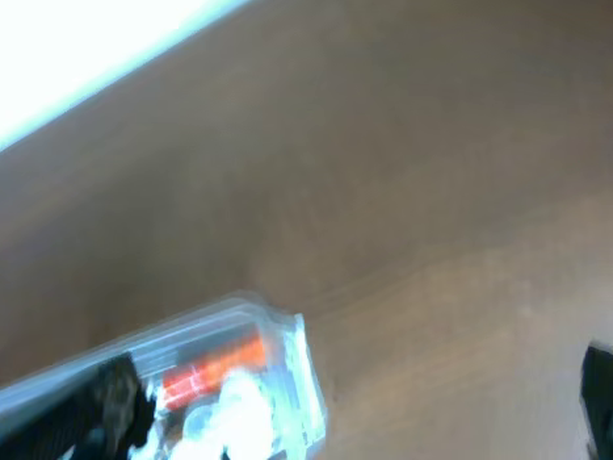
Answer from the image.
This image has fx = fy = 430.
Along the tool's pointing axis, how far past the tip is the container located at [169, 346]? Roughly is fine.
approx. 27 centimetres

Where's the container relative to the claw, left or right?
left

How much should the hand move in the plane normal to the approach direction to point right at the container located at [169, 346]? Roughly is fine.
left 18 centimetres; down 23 centimetres

